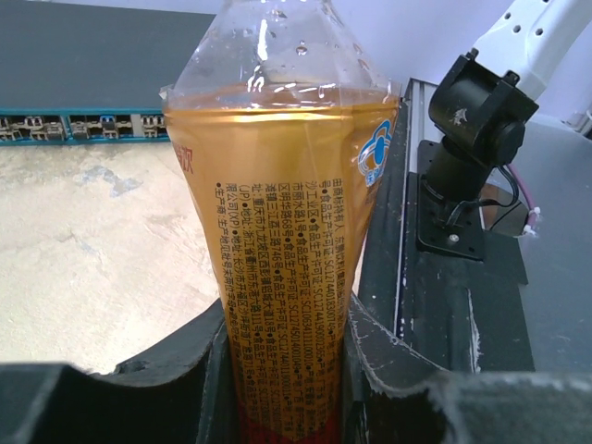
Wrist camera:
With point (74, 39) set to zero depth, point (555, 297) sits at -15 centimeters.
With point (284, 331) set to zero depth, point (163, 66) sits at 41 centimeters.
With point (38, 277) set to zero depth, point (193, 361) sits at -24 centimeters.
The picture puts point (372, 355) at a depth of 8 centimeters.
